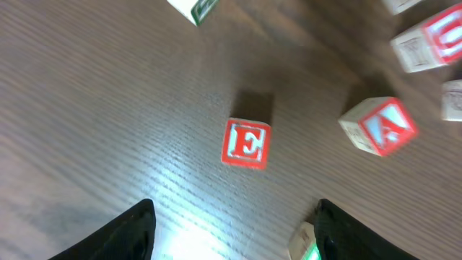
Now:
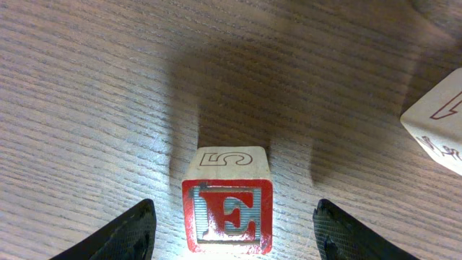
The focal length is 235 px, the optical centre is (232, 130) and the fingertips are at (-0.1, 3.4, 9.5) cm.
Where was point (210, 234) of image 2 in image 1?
[235, 152]
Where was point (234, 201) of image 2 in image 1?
[251, 135]
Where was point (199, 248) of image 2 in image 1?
[227, 160]
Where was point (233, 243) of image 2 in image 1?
[246, 160]
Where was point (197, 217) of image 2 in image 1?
[230, 142]
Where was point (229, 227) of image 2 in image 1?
[245, 150]
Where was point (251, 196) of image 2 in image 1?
[259, 134]
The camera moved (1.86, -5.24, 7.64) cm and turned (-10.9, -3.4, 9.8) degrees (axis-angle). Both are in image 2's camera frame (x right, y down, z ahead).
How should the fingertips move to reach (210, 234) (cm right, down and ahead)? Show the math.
Match in image 1: (235, 152)
Lens distortion: small
Corrected for the turn = (235, 152) rotated by (10.9, 3.4, -9.8) degrees = (249, 105)
Disparity in y = 105 − 234 = -129 px
Pixels from centre = 105 − 130 = -25 px
Depth = (focal length × move down − pixels from centre × move ahead) ÷ disparity = (235 × (-5.24) − (-25) × 7.64) ÷ (-129) = (-1231.4 − (-191)) ÷ (-129) = -1040.4 ÷ (-129) = 8.1 cm
Right of the camera = (x − centre x) × depth ÷ focal length = (210 − 232) × 8.1 ÷ 235 = -0.8 cm
Down from the camera = (y − centre y) × depth ÷ focal length = (234 − 130) × 8.1 ÷ 235 = 3.6 cm
From the fingertips = (right, down, depth) − fingertips = (-0.8, 3.6, 8.1) − (-0.1, 3.4, 9.5) = (-0.7, 0.2, -1.4) cm
Would closing now pinch that exact spot? yes
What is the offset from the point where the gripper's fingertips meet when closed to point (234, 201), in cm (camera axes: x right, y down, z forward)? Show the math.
Match in image 1: (251, 135)
Lens distortion: small
Corrected for the turn = (251, 135) rotated by (10.9, 3.4, -9.8) degrees = (262, 85)
Disparity in y = 85 − 201 = -116 px
Pixels from centre = 85 − 130 = -45 px
Depth = (focal length × move down − pixels from centre × move ahead) ÷ disparity = (235 × (-5.24) − (-45) × 7.64) ÷ (-116) = (-1231.4 − (-343.8)) ÷ (-116) = -887.6 ÷ (-116) = 7.7 cm
Right of the camera = (x − centre x) × depth ÷ focal length = (234 − 232) × 7.7 ÷ 235 = 0.1 cm
Down from the camera = (y − centre y) × depth ÷ focal length = (201 − 130) × 7.7 ÷ 235 = 2.3 cm
From the fingertips = (right, down, depth) − fingertips = (0.1, 2.3, 7.7) − (-0.1, 3.4, 9.5) = (0.2, -1.1, -1.8) cm
Would closing now pinch that exact spot? maybe
